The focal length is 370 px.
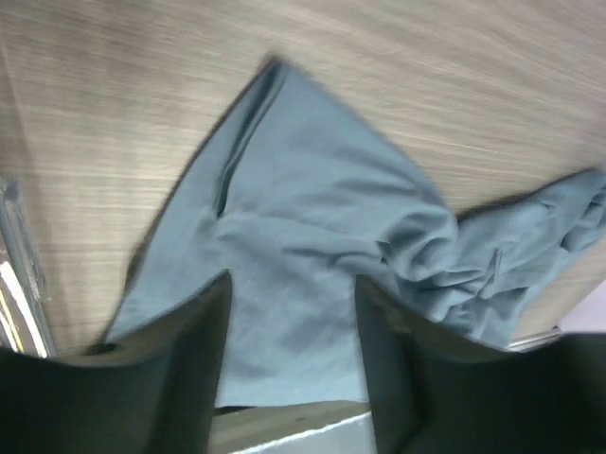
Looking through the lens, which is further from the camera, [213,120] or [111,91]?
[213,120]

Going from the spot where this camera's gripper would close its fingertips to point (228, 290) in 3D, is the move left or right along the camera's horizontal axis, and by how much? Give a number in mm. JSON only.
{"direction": "left", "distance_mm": 21}

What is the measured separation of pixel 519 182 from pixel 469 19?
0.19m

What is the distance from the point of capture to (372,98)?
0.22 meters

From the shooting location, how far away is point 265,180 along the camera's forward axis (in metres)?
0.23

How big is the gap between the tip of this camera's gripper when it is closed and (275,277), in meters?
0.15

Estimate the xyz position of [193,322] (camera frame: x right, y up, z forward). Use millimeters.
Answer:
(-26, -22, 89)

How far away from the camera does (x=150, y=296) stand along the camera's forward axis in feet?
0.83

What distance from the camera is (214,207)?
0.749 feet

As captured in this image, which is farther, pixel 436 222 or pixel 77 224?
pixel 436 222

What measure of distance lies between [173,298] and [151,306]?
0.02 m

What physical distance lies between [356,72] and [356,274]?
0.18 metres

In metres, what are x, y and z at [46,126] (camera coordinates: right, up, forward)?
(-0.114, 0.046, 0.164)

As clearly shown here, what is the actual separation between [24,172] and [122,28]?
0.08 metres

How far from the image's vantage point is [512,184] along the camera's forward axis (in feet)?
1.14

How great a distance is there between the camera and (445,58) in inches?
8.86

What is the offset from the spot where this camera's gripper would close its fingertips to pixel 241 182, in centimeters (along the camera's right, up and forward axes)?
(-3.4, 4.7, 7.5)

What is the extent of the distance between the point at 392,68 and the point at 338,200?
0.09 m

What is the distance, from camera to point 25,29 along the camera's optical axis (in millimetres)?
140

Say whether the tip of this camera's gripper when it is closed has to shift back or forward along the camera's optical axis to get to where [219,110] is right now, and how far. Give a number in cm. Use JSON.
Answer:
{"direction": "forward", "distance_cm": 4.1}

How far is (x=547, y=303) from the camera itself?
0.63m

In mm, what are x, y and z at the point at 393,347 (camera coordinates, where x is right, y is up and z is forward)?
(19, -25, 77)

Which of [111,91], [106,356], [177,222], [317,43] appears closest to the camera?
[106,356]

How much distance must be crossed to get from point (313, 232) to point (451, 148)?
12.1 cm

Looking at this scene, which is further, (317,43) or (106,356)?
(317,43)

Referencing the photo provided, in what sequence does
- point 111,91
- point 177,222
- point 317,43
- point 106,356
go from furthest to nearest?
1. point 177,222
2. point 317,43
3. point 111,91
4. point 106,356

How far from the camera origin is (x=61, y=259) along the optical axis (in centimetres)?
20.9
